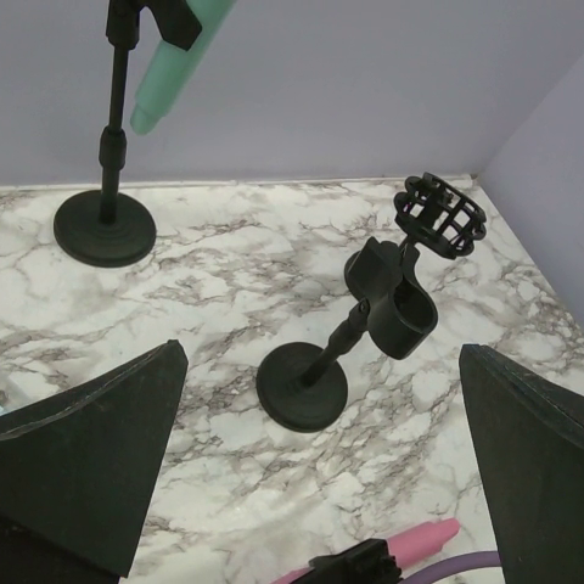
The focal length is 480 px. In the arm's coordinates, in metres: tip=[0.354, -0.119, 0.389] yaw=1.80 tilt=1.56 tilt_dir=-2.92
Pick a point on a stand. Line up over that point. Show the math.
Stand: at (299, 382)
Where the gripper would land: (170, 563)
Offset right in the picture ~ 0.100 m
Offset up in the picture ~ 0.187 m
Picture right, in the arm's axes = (cos(yaw), sin(yaw)) = (cos(1.80), sin(1.80)) = (-0.227, 0.974)
Picture up, in the arm's axes = (-sin(yaw), cos(yaw)) = (-0.974, -0.227)
Move = offset right * picture right + offset up * picture up = 0.100 * (-0.227, 0.974) + 0.187 * (-0.974, -0.227) = (-0.205, 0.055) m
Target = tip + move = (0.354, -0.119) + (-0.205, 0.055) = (0.149, -0.064) m
Distance to move = sqrt((-0.205)**2 + 0.055**2) = 0.212 m
Lined up to begin with (within 0.02 m)? 0.212 >= 0.02, so no
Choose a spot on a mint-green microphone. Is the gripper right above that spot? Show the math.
Mint-green microphone: at (173, 66)
Where the gripper would land: (170, 563)
Offset right in the picture ~ -0.101 m
Offset up in the picture ~ 0.311 m
Picture right, in the arm's axes = (cos(yaw), sin(yaw)) = (cos(1.80), sin(1.80)) = (-0.227, 0.974)
Picture up, in the arm's axes = (-sin(yaw), cos(yaw)) = (-0.974, -0.227)
Move = offset right * picture right + offset up * picture up = -0.101 * (-0.227, 0.974) + 0.311 * (-0.974, -0.227) = (-0.280, -0.169) m
Target = tip + move = (0.354, -0.119) + (-0.280, -0.169) = (0.074, -0.288) m
Distance to move = sqrt((-0.280)**2 + (-0.169)**2) = 0.327 m
Lined up (within 0.02 m)? 0.327 >= 0.02, so no
